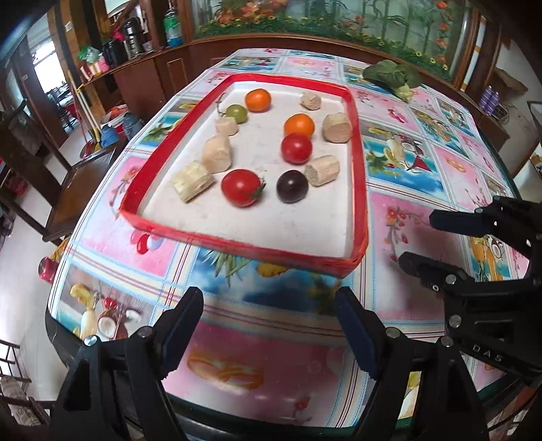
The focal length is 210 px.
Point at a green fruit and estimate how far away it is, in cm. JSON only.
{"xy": [236, 113], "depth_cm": 22.4}
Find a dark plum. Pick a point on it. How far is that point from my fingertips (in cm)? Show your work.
Where the fingertips would meet: at (267, 288), depth: about 13.1 cm
Dark plum: at (292, 186), depth: about 16.0 cm
Forward = object depth - fingertip depth = 16.0 - 13.1 = 2.9 cm
Right of the fingertips: about 1.9 cm
Down from the fingertips: about -7.2 cm
Straight-line distance = sqrt(forward^2 + right^2 + down^2) = sqrt(2.9^2 + 1.9^2 + (-7.2)^2) = 8.0 cm
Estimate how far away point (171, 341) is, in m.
0.069
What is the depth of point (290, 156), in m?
0.186
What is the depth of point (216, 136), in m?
0.184
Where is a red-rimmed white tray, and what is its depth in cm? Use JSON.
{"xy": [359, 189], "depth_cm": 16.1}
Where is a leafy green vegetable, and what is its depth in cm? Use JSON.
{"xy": [393, 76], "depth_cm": 29.2}
